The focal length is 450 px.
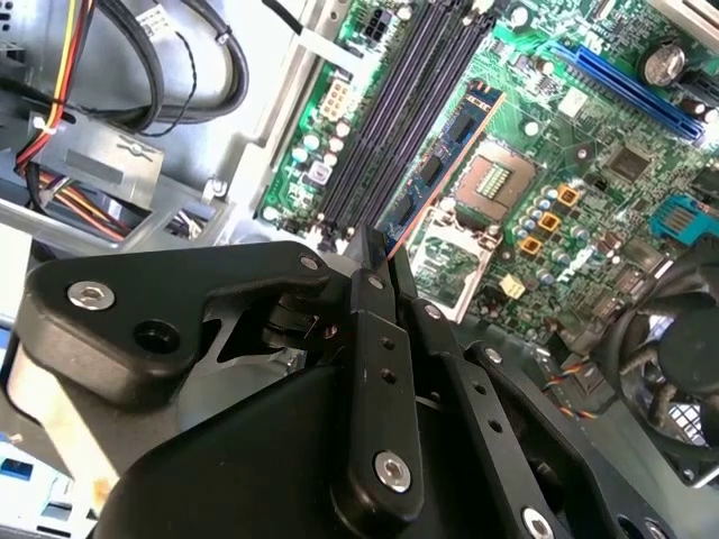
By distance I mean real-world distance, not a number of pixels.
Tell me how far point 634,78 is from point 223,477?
0.282 meters

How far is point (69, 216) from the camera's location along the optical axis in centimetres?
26.1

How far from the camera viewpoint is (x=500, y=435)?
0.259ft

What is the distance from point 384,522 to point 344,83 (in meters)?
0.217

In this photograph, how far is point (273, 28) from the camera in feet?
0.788

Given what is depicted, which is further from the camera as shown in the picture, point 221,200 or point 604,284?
point 604,284

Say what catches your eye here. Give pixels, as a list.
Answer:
- ram (463, 128)

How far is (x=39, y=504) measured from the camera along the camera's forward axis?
16.6cm

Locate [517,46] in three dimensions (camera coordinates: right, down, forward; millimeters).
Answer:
(84, -118, 233)

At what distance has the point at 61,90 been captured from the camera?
0.189m

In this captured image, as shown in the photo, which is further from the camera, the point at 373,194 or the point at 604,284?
the point at 604,284

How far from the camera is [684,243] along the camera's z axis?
10.05 inches

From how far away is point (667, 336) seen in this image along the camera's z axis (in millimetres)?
228

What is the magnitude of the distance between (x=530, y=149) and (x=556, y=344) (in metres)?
0.141

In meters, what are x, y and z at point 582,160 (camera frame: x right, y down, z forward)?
(0.134, -0.065, 0.263)

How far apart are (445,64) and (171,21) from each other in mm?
143

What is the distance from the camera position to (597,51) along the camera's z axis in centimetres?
23.5

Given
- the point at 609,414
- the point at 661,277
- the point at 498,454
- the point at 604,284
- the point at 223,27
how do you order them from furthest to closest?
the point at 604,284, the point at 609,414, the point at 661,277, the point at 223,27, the point at 498,454
